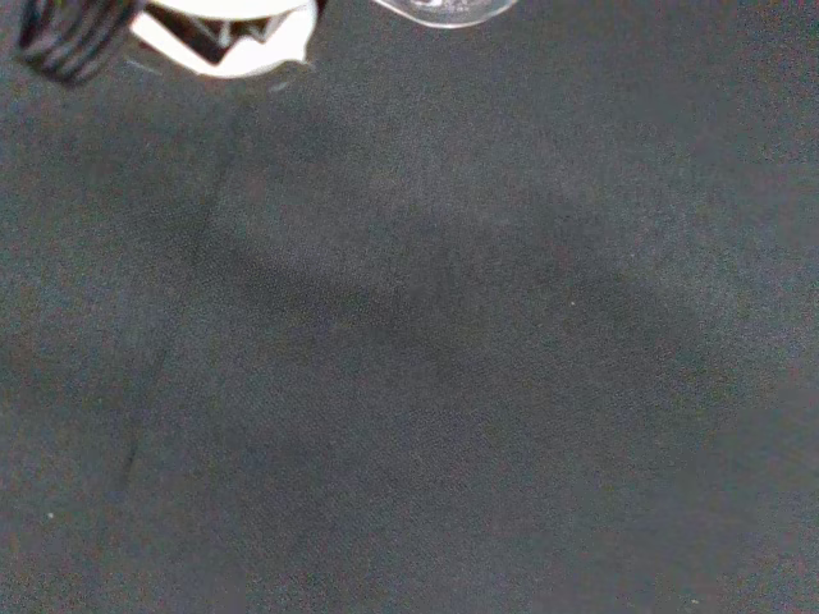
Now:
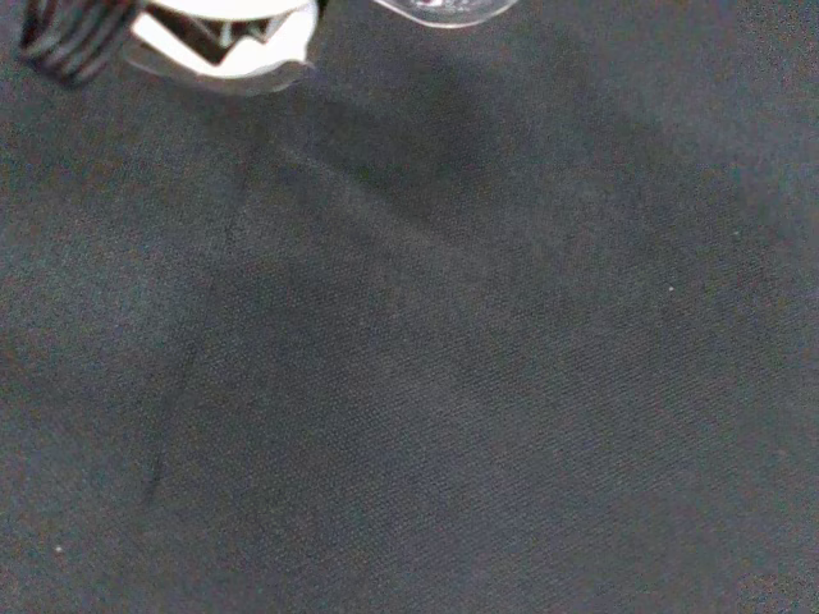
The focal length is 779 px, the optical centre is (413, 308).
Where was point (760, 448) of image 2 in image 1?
[643, 438]
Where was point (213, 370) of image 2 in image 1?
[179, 369]
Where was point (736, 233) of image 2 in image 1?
[634, 255]
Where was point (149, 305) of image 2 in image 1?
[126, 314]
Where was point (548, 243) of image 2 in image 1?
[470, 263]
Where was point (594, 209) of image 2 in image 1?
[512, 234]
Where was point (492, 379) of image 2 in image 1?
[417, 379]
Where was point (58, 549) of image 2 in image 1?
[50, 515]
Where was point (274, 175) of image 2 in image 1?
[235, 204]
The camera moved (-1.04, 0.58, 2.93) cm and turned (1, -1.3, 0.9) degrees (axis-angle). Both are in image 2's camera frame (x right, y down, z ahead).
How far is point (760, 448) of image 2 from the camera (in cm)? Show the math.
In image 1: (643, 438)
Lens distortion: small
Corrected for the turn = (643, 438) rotated by (-1, 1.3, -0.9) degrees = (665, 449)
Disparity in x = 665 - 760 = -95 px
Pixels from centre = 665 - 413 = 252 px
Depth = (focal length × move right - pixels from centre × move ahead) / disparity = (779 × (-1.04) - 252 × 2.93) / (-95) = (-810.16 - 738.36) / (-95) = -1548.52 / (-95) = 16.3 cm
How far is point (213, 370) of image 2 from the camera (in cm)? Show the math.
In image 1: (179, 369)
Lens distortion: small
Corrected for the turn = (179, 369) rotated by (-1, 1.3, -0.9) degrees = (199, 386)
Disparity in y = 386 - 370 = 16 px
Pixels from centre = 386 - 308 = 78 px
Depth = (focal length × move down - pixels from centre × move ahead) / disparity = (779 × 0.58 - 78 × 2.93) / 16 = (451.82 - 228.54) / 16 = 223.28 / 16 = 14.0 cm
